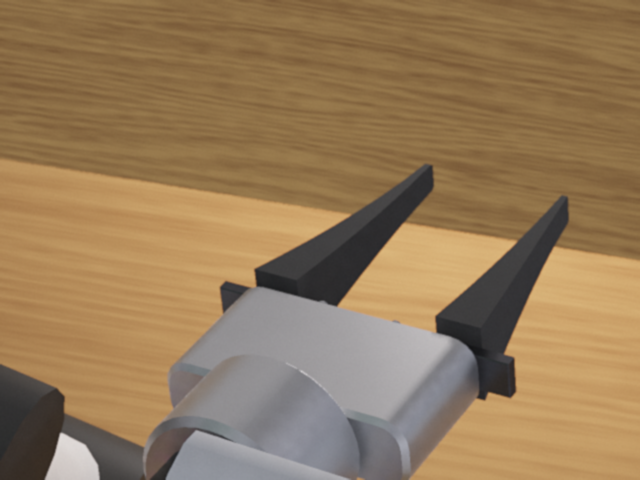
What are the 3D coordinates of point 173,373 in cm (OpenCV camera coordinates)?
(-5.8, 5.3, 102.3)

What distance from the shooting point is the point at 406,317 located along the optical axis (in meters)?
1.442

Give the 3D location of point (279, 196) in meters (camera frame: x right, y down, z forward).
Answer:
(-0.036, -0.038, 2.266)

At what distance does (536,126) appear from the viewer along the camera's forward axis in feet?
7.533

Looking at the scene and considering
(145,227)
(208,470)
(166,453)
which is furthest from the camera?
(145,227)

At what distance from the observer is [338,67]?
2323 millimetres

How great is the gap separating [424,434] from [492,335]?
0.067 metres

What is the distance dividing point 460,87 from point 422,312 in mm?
891

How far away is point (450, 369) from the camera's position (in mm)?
1006

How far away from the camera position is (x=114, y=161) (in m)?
2.282

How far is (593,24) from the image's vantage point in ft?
7.683

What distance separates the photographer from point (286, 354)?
1.018 m

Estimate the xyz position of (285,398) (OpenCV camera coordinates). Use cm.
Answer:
(-1.3, 5.9, 96.8)

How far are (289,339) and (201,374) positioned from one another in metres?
0.039

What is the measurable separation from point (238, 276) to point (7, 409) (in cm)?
51.1

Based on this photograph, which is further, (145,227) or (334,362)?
(145,227)

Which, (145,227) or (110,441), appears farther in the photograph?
(145,227)

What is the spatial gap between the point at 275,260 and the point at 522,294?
10.4 centimetres

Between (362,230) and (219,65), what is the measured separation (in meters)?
1.239

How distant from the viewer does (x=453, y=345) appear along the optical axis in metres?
1.014

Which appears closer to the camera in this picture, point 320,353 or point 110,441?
point 320,353

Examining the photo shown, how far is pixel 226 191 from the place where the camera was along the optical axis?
2.269 metres

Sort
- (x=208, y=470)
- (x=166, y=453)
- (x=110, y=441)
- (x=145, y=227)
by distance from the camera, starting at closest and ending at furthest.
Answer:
(x=208, y=470) → (x=166, y=453) → (x=110, y=441) → (x=145, y=227)
